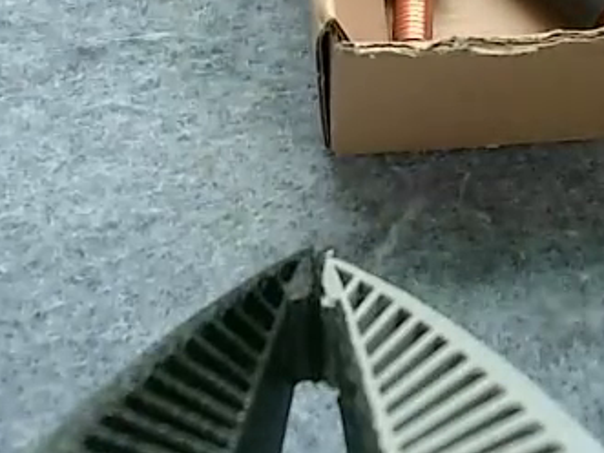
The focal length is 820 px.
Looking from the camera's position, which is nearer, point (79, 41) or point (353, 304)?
point (353, 304)

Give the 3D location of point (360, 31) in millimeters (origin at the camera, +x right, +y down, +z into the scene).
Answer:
(12, -40, 165)

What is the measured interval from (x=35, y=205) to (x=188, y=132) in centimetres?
3.8

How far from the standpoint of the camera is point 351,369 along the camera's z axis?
0.355ft

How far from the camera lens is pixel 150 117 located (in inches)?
7.92

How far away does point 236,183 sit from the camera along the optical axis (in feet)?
0.634

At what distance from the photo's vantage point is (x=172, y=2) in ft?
0.703

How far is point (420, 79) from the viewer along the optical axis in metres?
0.158

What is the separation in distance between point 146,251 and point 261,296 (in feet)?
0.242

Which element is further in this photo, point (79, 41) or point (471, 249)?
point (79, 41)

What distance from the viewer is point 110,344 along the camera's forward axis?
181 millimetres

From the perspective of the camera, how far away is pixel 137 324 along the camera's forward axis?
18.2cm

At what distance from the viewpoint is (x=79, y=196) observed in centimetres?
19.4

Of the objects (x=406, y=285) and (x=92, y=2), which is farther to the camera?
(x=92, y=2)

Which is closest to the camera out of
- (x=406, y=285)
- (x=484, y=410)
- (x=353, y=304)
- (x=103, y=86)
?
(x=484, y=410)

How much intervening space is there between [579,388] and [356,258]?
54 millimetres

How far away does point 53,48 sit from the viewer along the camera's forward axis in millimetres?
210

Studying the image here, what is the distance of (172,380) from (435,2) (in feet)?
0.463

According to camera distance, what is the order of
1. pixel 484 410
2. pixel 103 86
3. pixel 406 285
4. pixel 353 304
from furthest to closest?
pixel 103 86 → pixel 406 285 → pixel 353 304 → pixel 484 410

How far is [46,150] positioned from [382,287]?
110mm

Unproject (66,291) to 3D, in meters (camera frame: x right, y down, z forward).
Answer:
(-0.051, 0.014, 0.186)

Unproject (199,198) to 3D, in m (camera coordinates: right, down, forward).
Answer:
(-0.023, -0.007, 0.192)
